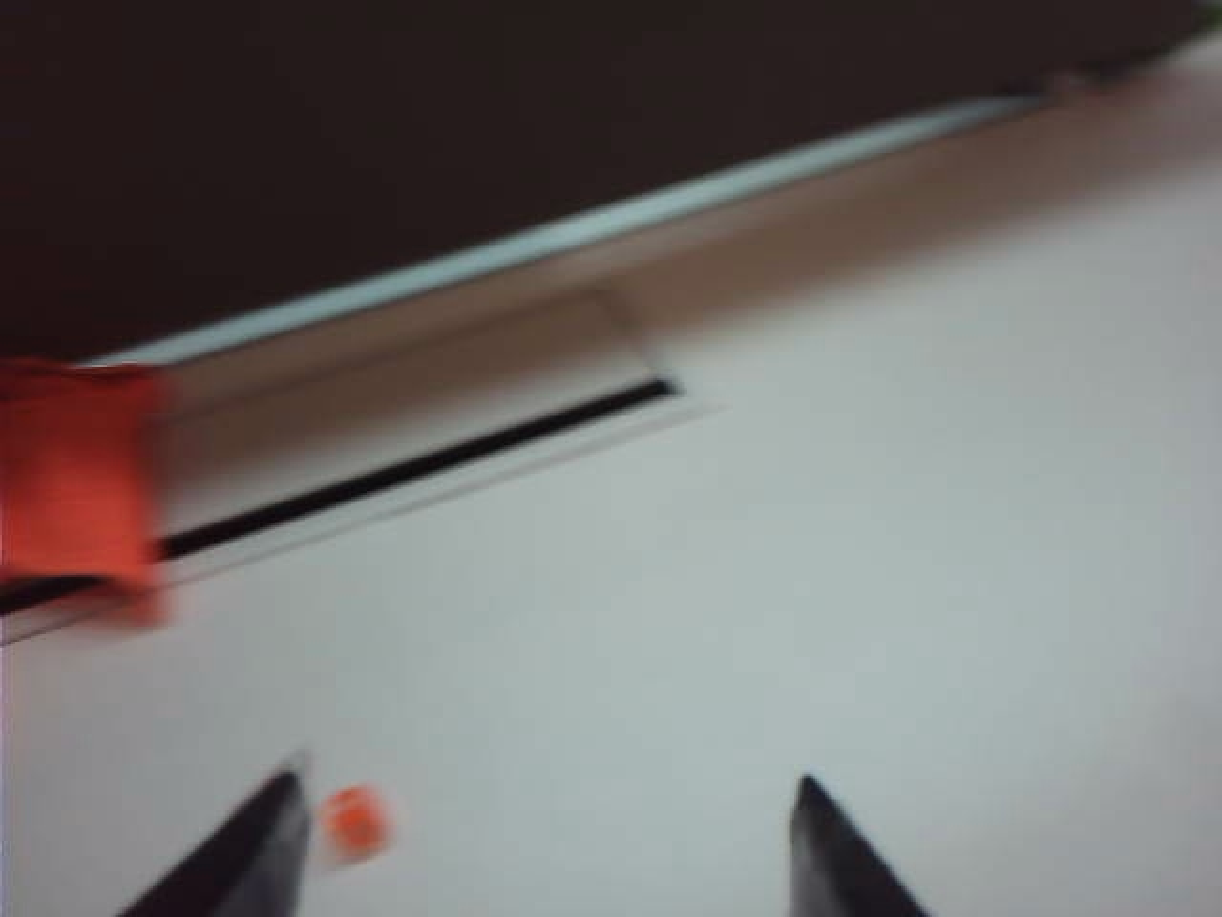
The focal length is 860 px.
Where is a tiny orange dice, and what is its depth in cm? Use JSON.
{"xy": [354, 812], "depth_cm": 23.6}
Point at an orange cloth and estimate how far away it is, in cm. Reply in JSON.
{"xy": [73, 425], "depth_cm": 35.2}
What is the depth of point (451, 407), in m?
0.375
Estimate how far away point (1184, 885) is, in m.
0.207
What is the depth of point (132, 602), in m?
0.316
